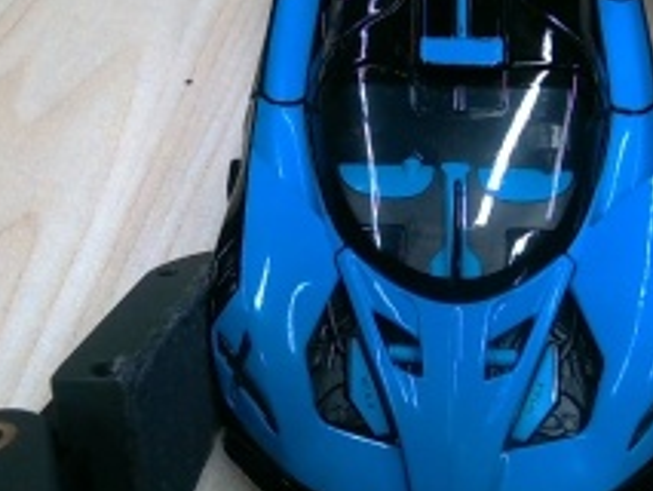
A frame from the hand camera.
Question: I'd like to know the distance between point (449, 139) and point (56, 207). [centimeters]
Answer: 8.1 centimetres

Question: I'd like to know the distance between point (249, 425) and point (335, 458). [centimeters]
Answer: 1.1 centimetres

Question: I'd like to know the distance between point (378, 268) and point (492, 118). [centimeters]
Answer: 2.5 centimetres

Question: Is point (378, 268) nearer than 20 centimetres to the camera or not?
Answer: yep

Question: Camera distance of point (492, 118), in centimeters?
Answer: 8.5 centimetres

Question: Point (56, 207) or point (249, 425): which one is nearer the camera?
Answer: point (249, 425)

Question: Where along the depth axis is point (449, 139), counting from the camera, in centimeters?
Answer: 8.5 centimetres

